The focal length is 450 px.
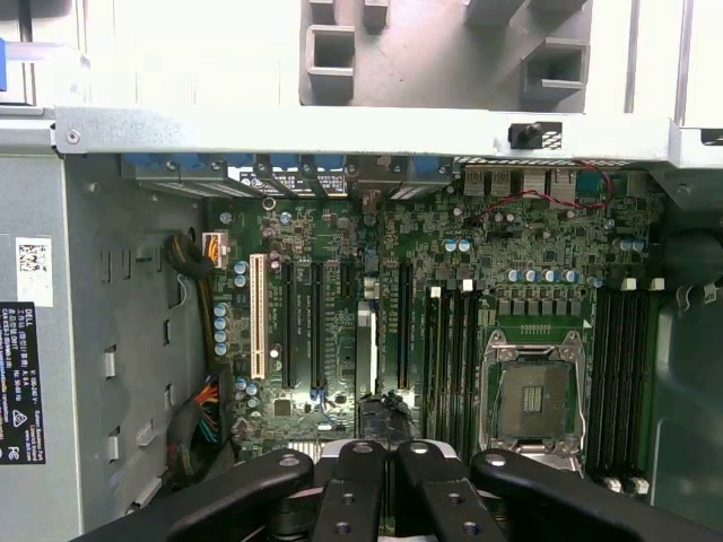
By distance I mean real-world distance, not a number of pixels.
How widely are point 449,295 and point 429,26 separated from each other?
19.1 centimetres

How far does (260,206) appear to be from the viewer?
12.18 inches

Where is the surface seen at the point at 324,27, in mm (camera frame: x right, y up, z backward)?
(-22, 154, -274)

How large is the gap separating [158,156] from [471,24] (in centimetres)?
24.3

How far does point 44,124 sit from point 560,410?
0.346 meters

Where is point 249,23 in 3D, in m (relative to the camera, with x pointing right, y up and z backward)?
(-0.080, 0.182, -0.317)

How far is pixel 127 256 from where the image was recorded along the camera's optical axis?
21.1cm

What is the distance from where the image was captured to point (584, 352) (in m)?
0.323

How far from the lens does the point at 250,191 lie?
0.270 m

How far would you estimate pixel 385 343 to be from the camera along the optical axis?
320mm

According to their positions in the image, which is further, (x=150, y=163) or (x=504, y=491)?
(x=150, y=163)

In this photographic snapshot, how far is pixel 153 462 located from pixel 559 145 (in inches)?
9.85

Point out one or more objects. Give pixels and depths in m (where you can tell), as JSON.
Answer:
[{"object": "motherboard", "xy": [453, 282], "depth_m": 0.298}, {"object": "square processor socket", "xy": [534, 394], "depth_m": 0.324}, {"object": "gpu", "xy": [381, 409]}]

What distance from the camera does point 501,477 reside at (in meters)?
0.095

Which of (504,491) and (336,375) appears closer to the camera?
(504,491)

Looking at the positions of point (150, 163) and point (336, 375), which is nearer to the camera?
point (150, 163)

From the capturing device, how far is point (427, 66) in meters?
0.316

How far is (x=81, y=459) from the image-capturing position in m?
0.176
